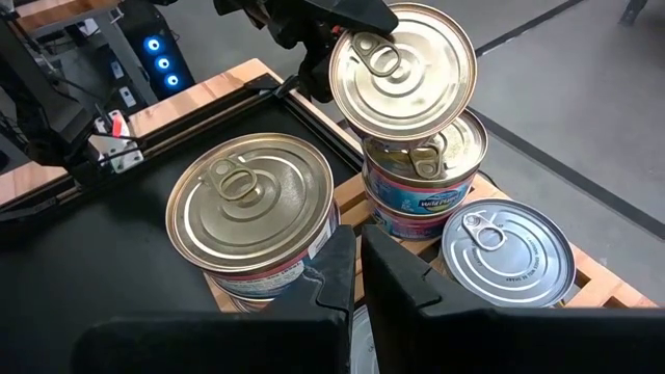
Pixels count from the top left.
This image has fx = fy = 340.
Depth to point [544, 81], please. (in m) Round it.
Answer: 2.08 meters
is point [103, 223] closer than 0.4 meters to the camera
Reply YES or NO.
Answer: NO
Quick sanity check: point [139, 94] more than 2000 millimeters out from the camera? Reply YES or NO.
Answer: NO
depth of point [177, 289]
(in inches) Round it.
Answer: 18 inches
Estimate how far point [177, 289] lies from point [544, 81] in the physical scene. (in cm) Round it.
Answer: 237 centimeters
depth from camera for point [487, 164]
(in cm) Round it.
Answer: 172 centimeters
